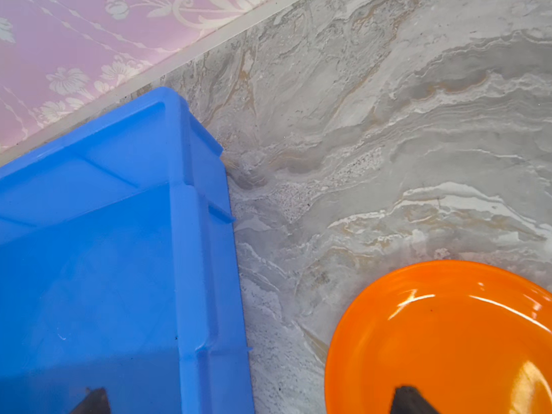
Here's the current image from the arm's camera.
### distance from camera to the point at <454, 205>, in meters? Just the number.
0.244

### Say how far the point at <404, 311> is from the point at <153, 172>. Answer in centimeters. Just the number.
23.4

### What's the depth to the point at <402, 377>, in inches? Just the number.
8.8

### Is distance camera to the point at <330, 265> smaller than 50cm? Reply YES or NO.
YES

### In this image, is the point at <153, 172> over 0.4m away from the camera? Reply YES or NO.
NO

